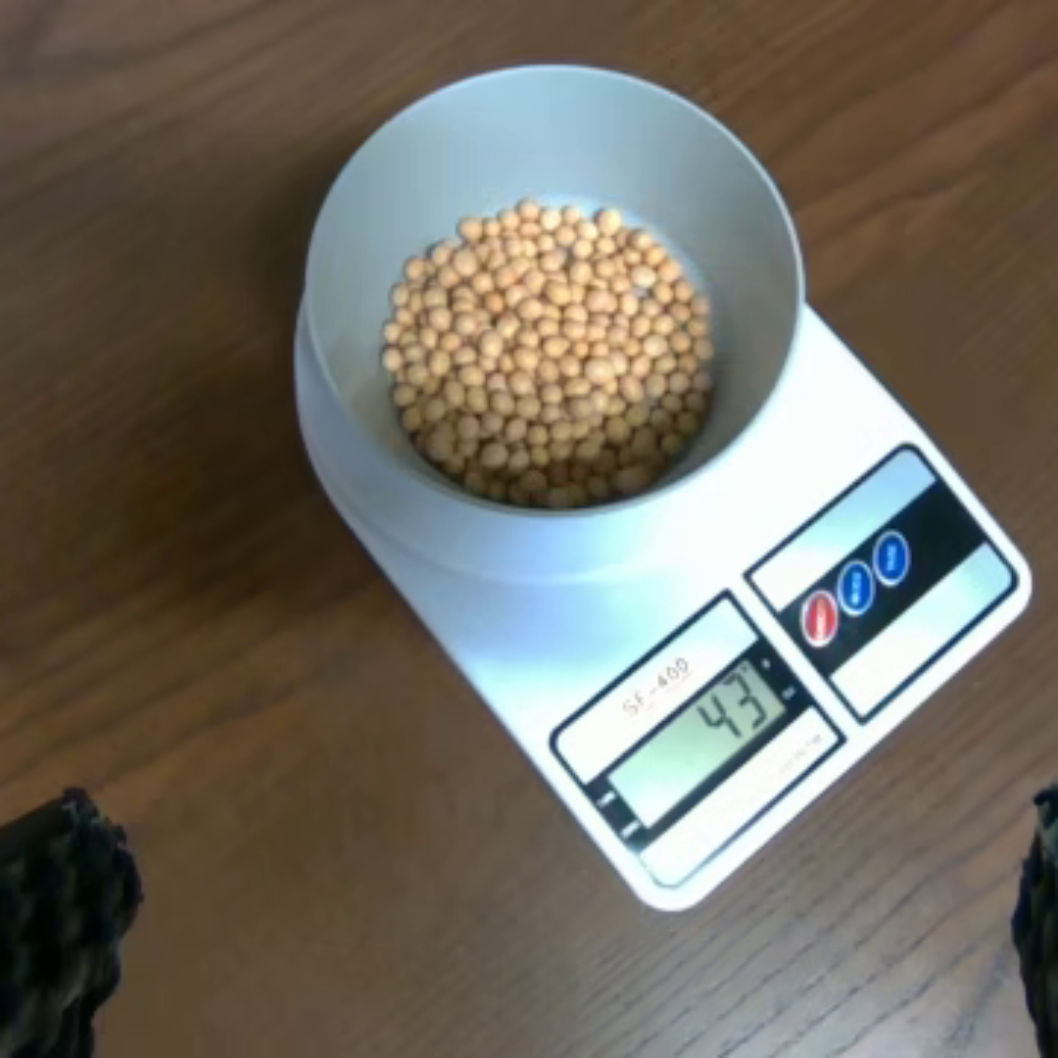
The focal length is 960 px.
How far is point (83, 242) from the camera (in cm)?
31.8
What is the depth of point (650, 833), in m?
0.26
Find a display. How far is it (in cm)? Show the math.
Pixel: (736, 706)
Opposite edges: (628, 801), (766, 683)
Span in the image = √((766 − 628)² + (801 − 683)²) = 182 px
Actual span ≈ 5.1 cm
Distance = focal length × actual span ÷ span in the image = 960 × 5.1 ÷ 182 = 26.9 cm
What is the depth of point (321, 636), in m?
0.29
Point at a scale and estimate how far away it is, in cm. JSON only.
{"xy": [703, 636], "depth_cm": 27.3}
